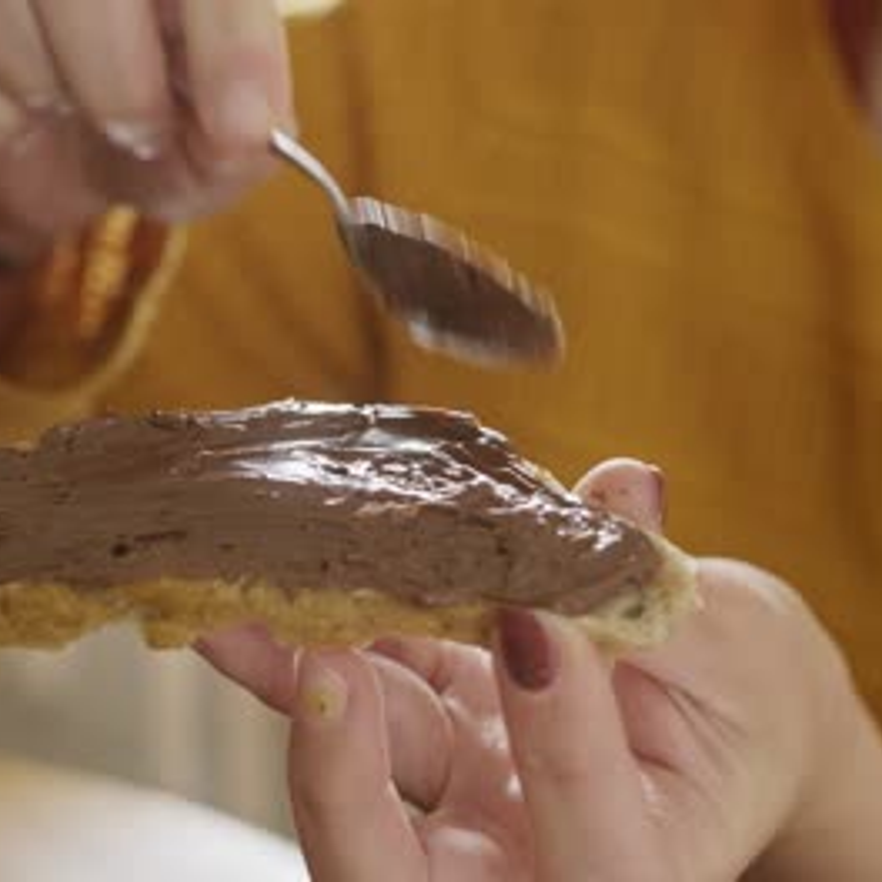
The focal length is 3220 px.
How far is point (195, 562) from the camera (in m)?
0.530
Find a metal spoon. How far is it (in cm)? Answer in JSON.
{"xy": [439, 278], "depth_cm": 60.8}
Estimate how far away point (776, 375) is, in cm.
74.8
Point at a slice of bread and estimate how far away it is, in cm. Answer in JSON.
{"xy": [252, 536], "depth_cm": 53.0}
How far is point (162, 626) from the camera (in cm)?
53.5
